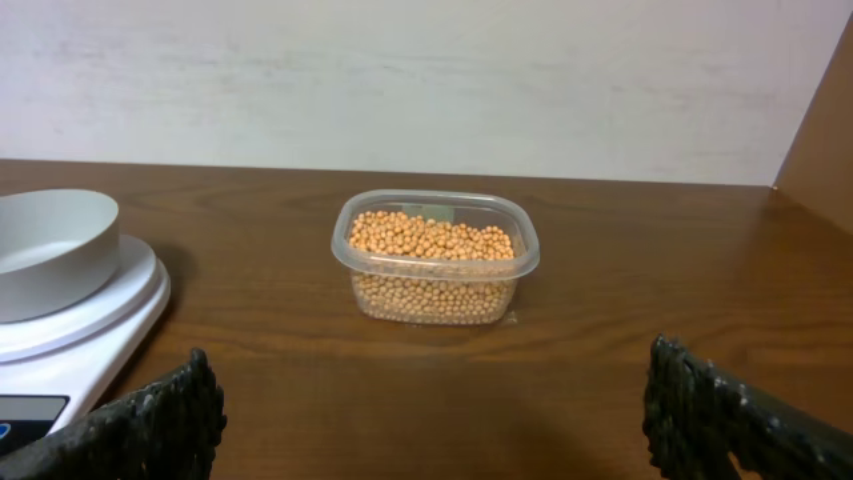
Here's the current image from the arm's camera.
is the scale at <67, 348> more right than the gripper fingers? Nope
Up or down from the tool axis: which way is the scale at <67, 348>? Down
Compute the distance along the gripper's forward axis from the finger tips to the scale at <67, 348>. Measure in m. 0.153 m
